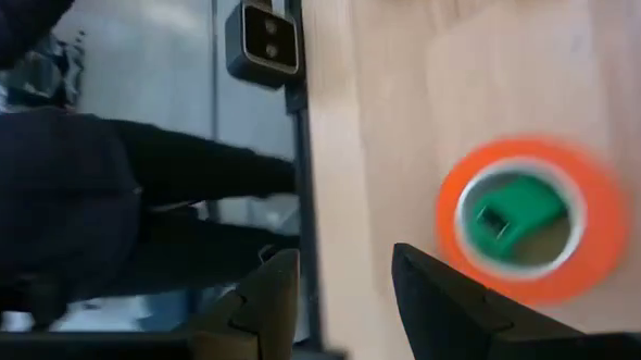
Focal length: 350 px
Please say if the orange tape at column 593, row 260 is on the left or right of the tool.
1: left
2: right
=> 2
